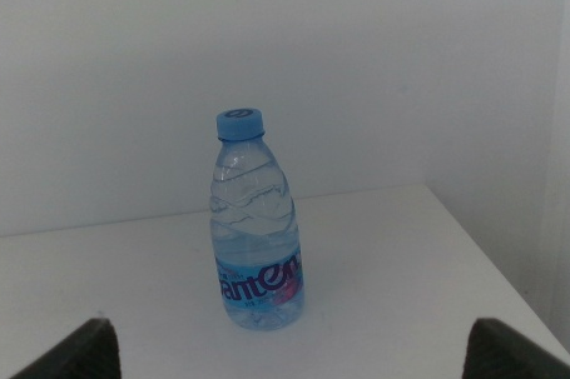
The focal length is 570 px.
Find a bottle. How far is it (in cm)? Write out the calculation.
Location: (254, 227)
Endpoints: (235, 109), (270, 329)
Apparent size = sqrt((270 - 235)^2 + (329 - 109)^2) = 223 px
Real size: about 16.7 cm
Depth = focal length * real size / apparent size = 570 * 16.7 / 223 = 42.7 cm
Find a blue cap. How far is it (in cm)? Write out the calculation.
Location: (241, 126)
Endpoints: (217, 128), (261, 120)
Apparent size = sqrt((261 - 217)^2 + (128 - 120)^2) = 45 px
Real size: about 3.0 cm
Depth = focal length * real size / apparent size = 570 * 3.0 / 45 = 38.0 cm
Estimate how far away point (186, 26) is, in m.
0.571
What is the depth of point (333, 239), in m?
0.560
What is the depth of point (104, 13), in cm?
56.2
